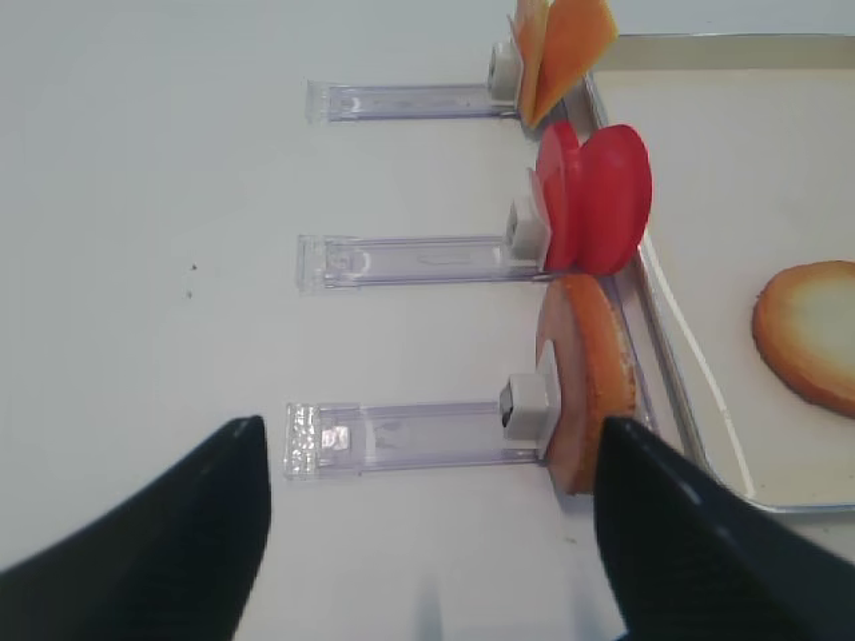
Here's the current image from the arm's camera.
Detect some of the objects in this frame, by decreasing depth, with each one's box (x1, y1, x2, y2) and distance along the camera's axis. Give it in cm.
clear plastic rail: [306, 81, 517, 123]; 48.6 cm
white tray: [589, 55, 855, 511]; 45.0 cm
orange toy cheese slice: [512, 0, 549, 126]; 43.0 cm
clear plastic rail: [297, 235, 554, 291]; 39.7 cm
red toy tomato slice: [536, 122, 582, 272]; 34.8 cm
red toy tomato slice: [577, 126, 652, 275]; 34.1 cm
clear plastic rail: [285, 402, 538, 479]; 33.0 cm

